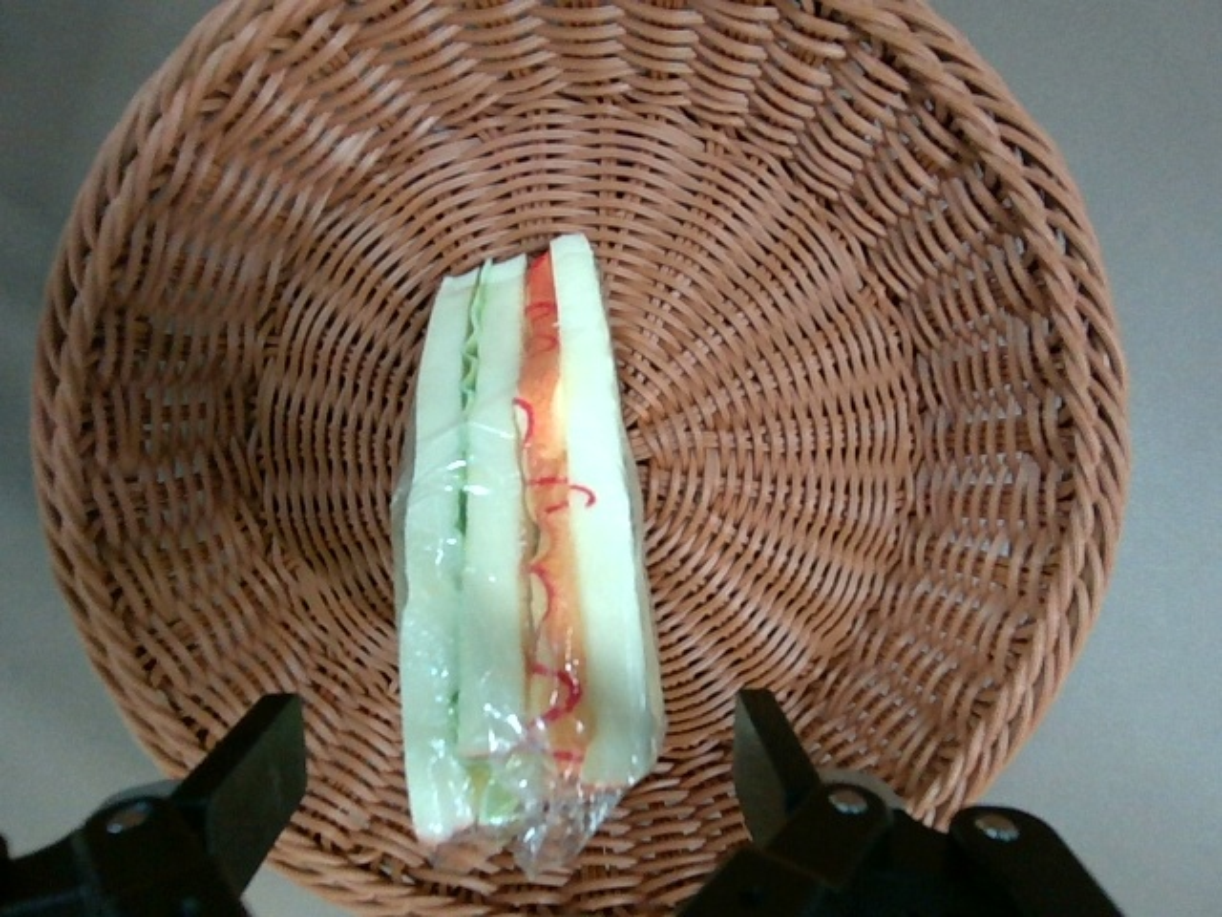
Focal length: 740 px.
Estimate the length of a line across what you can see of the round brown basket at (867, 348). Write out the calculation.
Real size ≈ 28.9 cm
Edge pixels: (37, 457), (1127, 457)
Apparent size = 1127 − 37 = 1090 px
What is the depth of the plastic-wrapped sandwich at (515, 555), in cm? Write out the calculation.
Real size ≈ 5.2 cm
Edge pixels: (398, 565), (640, 545)
Apparent size = √((640 − 398)² + (565 − 545)²) = 243 px
Distance from the camera = focal length × real size ÷ apparent size = 740 × 5.2 ÷ 243 = 15.8 cm
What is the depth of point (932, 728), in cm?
21.7
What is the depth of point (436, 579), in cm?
15.6
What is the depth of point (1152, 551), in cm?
25.9
